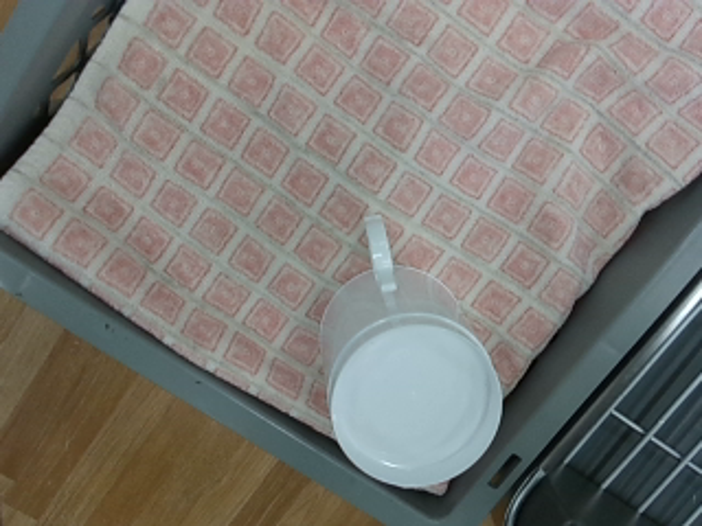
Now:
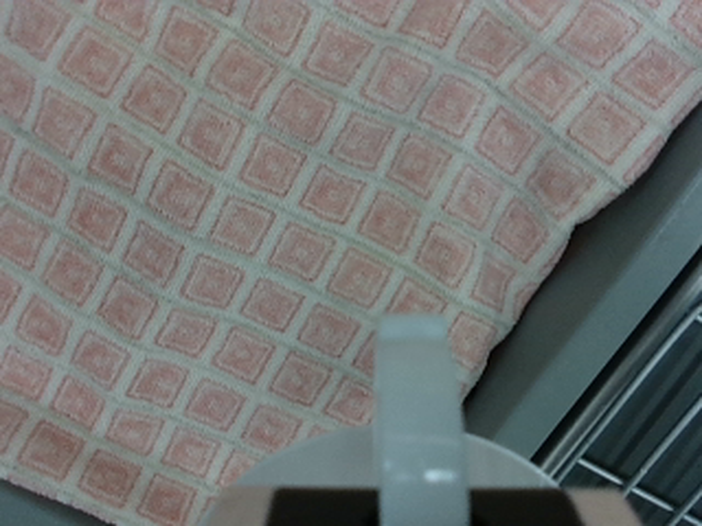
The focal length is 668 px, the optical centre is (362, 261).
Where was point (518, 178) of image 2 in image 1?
[606, 175]
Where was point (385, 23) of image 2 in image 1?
[527, 60]
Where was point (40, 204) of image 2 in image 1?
[263, 168]
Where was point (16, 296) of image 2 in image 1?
[232, 235]
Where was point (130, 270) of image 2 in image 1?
[323, 221]
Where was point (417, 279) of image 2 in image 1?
[528, 243]
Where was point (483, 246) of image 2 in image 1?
[577, 222]
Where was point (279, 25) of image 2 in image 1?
[454, 56]
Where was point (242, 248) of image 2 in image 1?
[406, 210]
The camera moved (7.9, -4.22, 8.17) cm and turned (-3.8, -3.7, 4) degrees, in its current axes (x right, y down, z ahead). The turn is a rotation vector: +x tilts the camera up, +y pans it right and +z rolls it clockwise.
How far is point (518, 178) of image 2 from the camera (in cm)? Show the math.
Same point in image 1: (606, 175)
Lens distortion: small
With the camera's turn undone = (606, 175) rotated by (3.8, 3.7, -4) degrees = (651, 108)
Shift in x = 651 − 518 = 133 px
Pixels from centre = 651 − 362 = 289 px
Depth = (focal length × move right − pixels from centre × move ahead) ÷ shift = (668 × 7.9 − 289 × 8.17) ÷ 133 = (5277.2 − 2361.13) ÷ 133 = 2916.07 ÷ 133 = 21.9 cm
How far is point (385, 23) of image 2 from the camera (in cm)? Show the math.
Same point in image 1: (527, 60)
Lens distortion: small
With the camera's turn undone = (527, 60) rotated by (3.8, 3.7, -4) degrees = (561, -7)
Shift in x = 561 − 385 = 176 px
Pixels from centre = 561 − 362 = 199 px
Depth = (focal length × move right − pixels from centre × move ahead) ÷ shift = (668 × 7.9 − 199 × 8.17) ÷ 176 = (5277.2 − 1625.83) ÷ 176 = 3651.37 ÷ 176 = 20.7 cm
